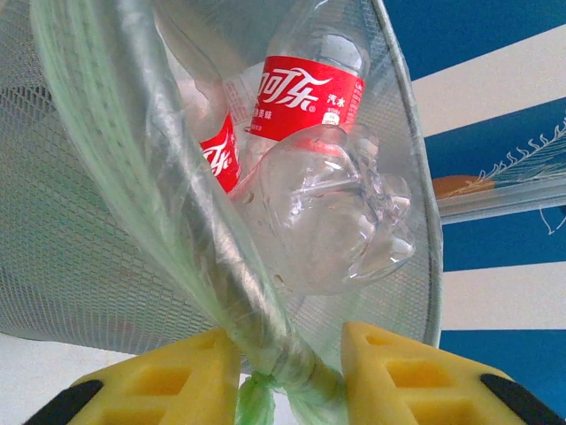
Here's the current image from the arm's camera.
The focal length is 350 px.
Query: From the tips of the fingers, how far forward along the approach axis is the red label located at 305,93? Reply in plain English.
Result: Along where the gripper points, the separation between its tips and the red label located at 305,93 is 131 mm.
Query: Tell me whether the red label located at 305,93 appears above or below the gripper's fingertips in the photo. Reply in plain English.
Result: The red label located at 305,93 appears above the gripper's fingertips in the photo.
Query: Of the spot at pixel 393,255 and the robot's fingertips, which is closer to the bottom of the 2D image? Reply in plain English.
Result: The robot's fingertips are closer to the bottom edge than the spot at pixel 393,255.
